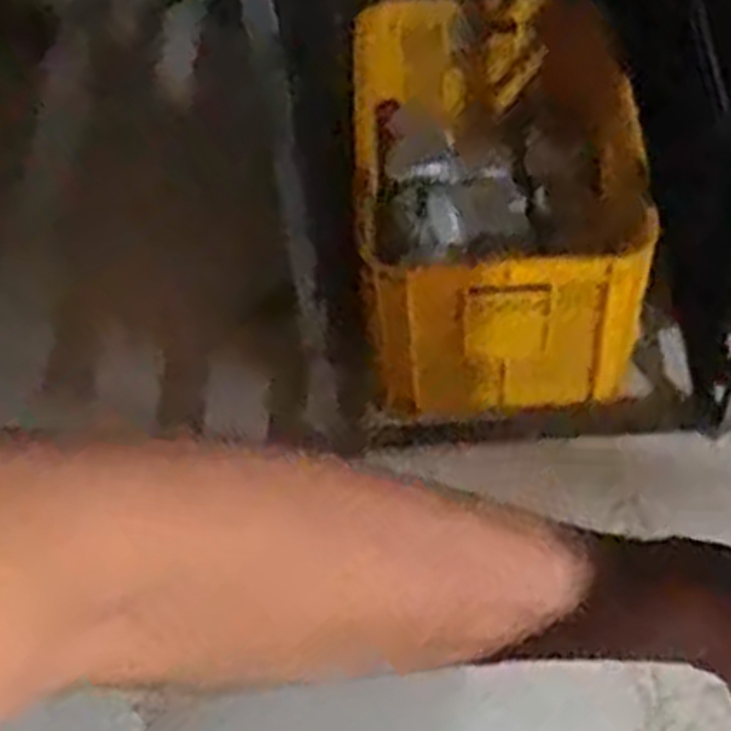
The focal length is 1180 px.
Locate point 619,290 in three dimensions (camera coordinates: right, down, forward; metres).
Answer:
(0.293, -0.087, 1.360)

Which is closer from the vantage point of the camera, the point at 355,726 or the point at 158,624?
the point at 158,624

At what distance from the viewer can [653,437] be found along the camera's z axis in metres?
1.41

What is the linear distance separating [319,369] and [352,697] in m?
0.38

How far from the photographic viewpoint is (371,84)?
1.60 meters

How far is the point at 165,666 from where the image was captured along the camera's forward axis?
1.084 feet

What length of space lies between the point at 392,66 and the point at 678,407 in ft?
2.00

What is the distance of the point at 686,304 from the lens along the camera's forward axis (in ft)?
5.10

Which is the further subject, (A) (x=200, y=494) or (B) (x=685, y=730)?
(B) (x=685, y=730)

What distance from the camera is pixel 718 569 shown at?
16.65 inches

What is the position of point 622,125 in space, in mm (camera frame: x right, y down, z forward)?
(329, -307, 1515)

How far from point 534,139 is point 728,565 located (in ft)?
3.91

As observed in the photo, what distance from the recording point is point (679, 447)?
1395 millimetres

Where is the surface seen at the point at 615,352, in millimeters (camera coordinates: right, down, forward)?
(311, -16, 1459)

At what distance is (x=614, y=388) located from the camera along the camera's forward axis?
1.51 meters

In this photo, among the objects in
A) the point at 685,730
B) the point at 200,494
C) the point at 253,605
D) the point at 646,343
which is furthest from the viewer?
the point at 646,343

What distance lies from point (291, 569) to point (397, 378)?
1.16 metres

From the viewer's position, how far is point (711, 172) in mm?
1527

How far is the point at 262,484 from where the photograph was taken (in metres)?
0.32

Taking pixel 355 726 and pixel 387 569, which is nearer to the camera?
pixel 387 569

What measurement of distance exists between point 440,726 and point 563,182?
0.70 m

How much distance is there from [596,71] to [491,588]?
50.54 inches

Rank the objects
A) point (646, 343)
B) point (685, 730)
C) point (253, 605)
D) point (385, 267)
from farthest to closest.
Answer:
point (646, 343)
point (385, 267)
point (685, 730)
point (253, 605)
